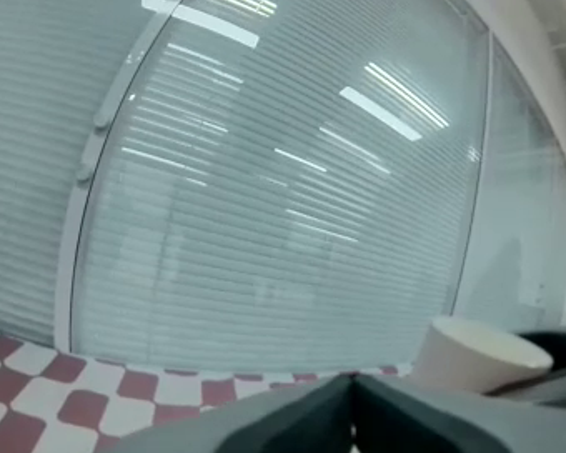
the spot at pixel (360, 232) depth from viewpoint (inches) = 25
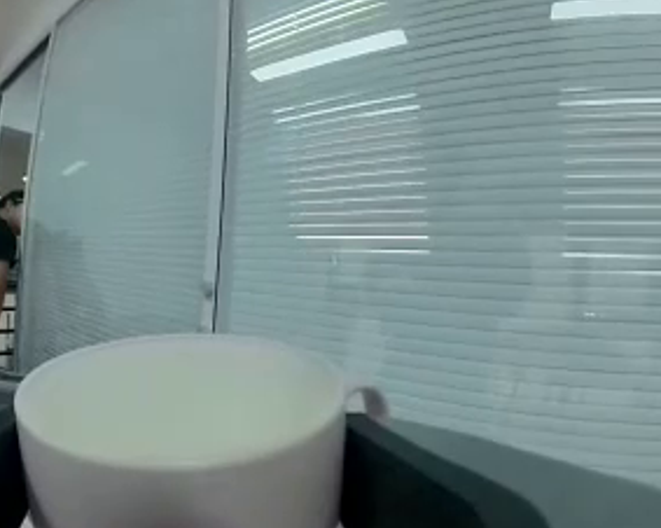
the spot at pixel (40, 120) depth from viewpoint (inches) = 44
